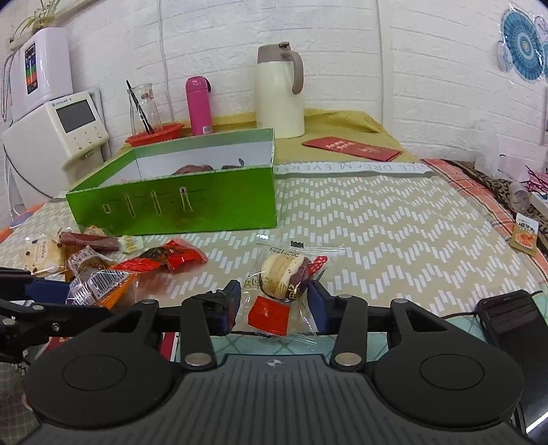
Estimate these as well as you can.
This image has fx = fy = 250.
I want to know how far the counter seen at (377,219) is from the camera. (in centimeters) I'd say 26.9 centimeters.
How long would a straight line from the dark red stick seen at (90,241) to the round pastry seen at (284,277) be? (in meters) Roughly 0.231 meters.
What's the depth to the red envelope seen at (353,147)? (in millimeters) The red envelope seen at (353,147) sits about 513 millimeters away.
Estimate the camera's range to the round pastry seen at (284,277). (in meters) Its depth is about 0.137 meters.
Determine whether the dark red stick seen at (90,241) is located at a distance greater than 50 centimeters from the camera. No
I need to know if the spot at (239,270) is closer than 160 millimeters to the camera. No
